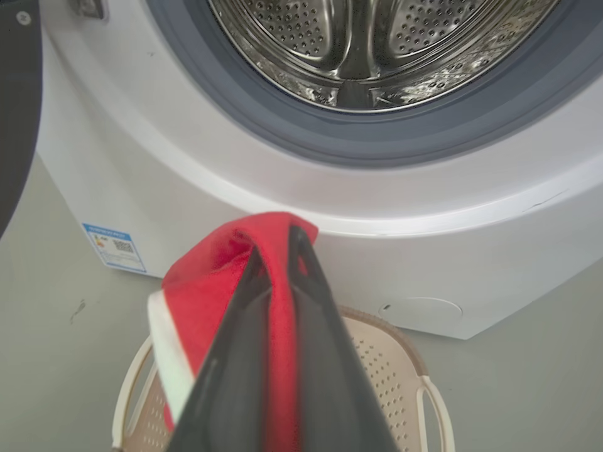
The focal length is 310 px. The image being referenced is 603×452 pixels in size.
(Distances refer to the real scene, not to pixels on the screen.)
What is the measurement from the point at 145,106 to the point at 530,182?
0.361 meters

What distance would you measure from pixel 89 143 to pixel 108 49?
9.9 centimetres

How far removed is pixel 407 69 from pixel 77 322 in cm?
71.1

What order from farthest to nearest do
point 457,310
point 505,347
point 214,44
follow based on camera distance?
point 505,347
point 457,310
point 214,44

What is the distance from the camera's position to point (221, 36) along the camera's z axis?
0.959 feet

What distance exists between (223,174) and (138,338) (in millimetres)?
297

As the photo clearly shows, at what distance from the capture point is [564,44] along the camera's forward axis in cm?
21.2

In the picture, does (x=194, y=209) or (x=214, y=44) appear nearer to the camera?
(x=214, y=44)

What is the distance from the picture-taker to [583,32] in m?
0.198

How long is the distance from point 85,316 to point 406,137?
507mm

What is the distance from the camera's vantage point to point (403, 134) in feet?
0.923

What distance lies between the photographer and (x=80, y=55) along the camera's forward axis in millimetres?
241

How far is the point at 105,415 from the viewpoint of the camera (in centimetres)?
38.7

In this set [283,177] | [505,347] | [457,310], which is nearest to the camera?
[283,177]

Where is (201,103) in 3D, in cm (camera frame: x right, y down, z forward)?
(-8.9, -11.0, 27.0)

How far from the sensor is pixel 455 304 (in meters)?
0.430

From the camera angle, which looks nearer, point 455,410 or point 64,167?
point 64,167

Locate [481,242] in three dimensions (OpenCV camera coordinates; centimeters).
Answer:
(18.5, 1.7, 32.5)

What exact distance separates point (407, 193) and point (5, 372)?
0.566 meters

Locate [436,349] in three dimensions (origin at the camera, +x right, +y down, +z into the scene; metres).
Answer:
(0.226, 0.208, 0.528)

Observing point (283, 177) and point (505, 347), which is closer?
point (283, 177)

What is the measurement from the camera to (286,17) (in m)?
0.545

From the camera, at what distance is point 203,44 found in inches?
9.15
